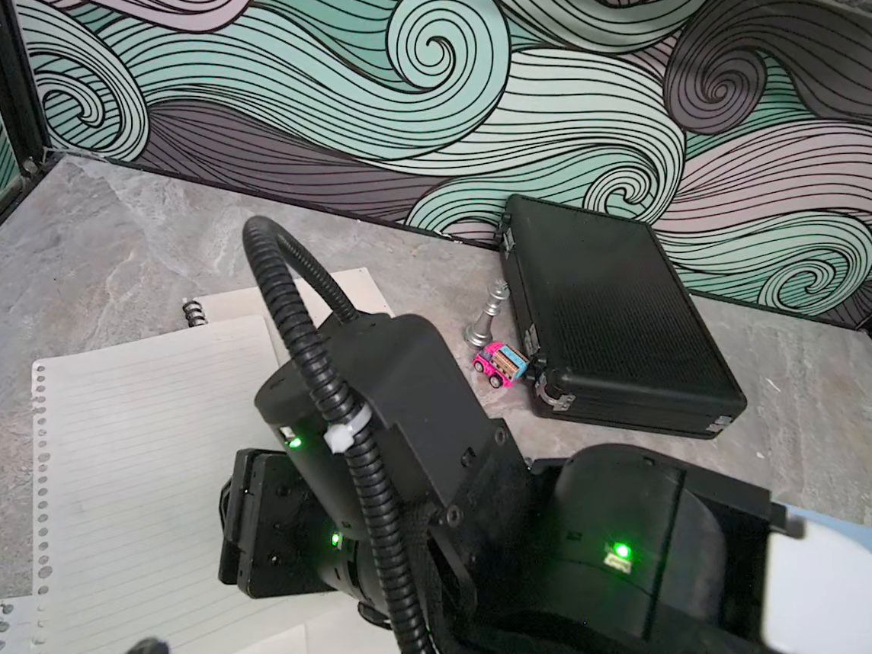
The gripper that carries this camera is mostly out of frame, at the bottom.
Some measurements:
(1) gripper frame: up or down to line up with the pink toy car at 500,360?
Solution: You'd move down.
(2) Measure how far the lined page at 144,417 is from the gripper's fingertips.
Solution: About 38.0cm from the lined page at 144,417.
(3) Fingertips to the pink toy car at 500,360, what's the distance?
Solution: 41.6cm.
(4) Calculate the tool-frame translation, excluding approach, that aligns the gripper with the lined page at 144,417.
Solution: Move the gripper 21.9cm left and 13.1cm down.
